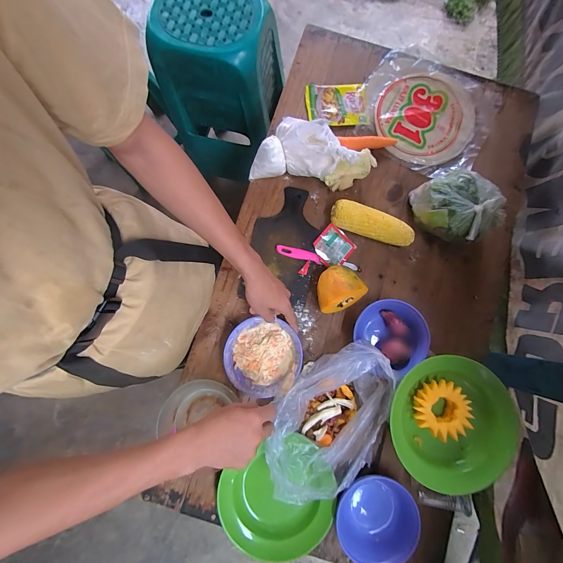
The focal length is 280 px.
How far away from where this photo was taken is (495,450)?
0.49 meters

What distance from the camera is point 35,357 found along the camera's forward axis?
262mm

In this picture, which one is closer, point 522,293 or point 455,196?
point 455,196

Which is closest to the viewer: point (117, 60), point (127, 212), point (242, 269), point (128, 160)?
point (117, 60)

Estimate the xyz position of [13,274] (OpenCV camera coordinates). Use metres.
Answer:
(-0.201, -0.005, 0.216)

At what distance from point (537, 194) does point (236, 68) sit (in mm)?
900

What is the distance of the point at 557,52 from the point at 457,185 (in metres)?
0.71

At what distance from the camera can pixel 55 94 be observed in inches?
9.17

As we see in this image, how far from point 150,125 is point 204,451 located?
0.42 metres

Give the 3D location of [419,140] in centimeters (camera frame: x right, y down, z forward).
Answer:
(33.6, -34.1, 66.0)

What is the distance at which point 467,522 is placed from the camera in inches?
62.72

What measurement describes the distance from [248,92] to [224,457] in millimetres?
907

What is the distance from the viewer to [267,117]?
911 millimetres

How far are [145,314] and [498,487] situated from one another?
3.057 ft

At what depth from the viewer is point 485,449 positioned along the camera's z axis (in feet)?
1.62

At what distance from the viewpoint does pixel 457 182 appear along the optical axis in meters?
0.54

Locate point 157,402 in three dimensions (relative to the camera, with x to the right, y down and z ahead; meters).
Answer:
(-0.610, 0.595, 1.419)

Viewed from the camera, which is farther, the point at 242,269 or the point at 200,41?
the point at 200,41

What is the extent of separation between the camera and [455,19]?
6.072 feet

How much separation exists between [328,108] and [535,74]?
2.427 ft

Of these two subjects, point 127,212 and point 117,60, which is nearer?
point 117,60

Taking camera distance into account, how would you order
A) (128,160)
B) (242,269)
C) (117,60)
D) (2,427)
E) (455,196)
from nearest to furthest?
1. (117,60)
2. (128,160)
3. (242,269)
4. (455,196)
5. (2,427)

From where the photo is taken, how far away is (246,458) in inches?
15.57
